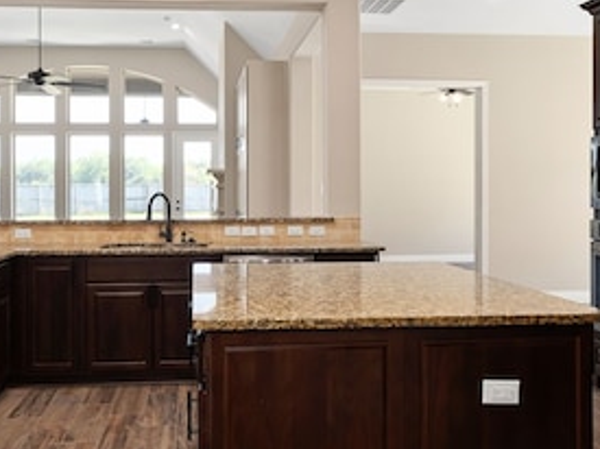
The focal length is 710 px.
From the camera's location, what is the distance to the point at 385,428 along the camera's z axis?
7.00 ft

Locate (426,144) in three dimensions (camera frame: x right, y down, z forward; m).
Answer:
(1.85, -1.20, 10.61)

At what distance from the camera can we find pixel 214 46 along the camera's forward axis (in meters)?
8.82

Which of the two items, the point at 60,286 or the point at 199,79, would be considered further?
the point at 199,79

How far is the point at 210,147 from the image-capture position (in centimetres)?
1083

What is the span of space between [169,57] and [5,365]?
23.4 ft

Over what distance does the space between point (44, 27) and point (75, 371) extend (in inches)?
243

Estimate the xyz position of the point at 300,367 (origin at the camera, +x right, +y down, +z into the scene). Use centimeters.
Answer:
(-1, 41, 209)

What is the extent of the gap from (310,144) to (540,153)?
2.42m

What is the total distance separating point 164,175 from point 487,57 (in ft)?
17.4

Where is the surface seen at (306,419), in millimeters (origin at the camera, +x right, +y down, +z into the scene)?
(14, 564, 2104)

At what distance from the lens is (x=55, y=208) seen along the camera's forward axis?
10575 millimetres

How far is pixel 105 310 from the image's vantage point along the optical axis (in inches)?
174

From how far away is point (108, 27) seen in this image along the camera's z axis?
9.01 metres

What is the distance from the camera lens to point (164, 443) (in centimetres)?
349

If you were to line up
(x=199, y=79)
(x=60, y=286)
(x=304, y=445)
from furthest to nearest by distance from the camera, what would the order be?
(x=199, y=79) → (x=60, y=286) → (x=304, y=445)

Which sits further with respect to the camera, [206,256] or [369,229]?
[369,229]

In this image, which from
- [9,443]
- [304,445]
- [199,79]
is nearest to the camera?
[304,445]

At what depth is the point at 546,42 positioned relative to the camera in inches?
295

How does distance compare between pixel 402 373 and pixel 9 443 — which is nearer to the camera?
pixel 402 373

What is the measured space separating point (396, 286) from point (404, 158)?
8097mm

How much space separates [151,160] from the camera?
35.1 ft

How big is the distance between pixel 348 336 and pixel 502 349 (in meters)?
0.46
